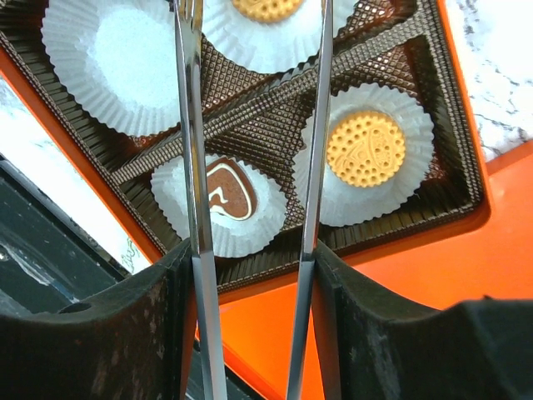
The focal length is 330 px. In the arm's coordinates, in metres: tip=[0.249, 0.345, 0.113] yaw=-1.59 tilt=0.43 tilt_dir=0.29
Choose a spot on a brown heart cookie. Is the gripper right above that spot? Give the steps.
Brown heart cookie: at (231, 195)
Where the gripper would land: (278, 175)
Error right in the image ≈ -0.032 m
Error up in the image ≈ -0.014 m
Image right, in the arm's axes = (cos(yaw), sin(yaw)) = (cos(-1.59), sin(-1.59)) = (-0.019, -1.000)
Image up, in the arm's axes = (-sin(yaw), cos(yaw)) = (1.000, -0.019)
Move = error right × image right + error up × image up = -0.032 × (-0.019, -1.000) + (-0.014) × (1.000, -0.019) = (-0.013, 0.032) m
Target = tip + move = (0.249, 0.345) + (-0.013, 0.032) = (0.236, 0.377) m
Length of the move = √((-0.013)² + 0.032²) = 0.035 m
Lined up (within 0.02 m)? 0.035 ≥ 0.02, so no
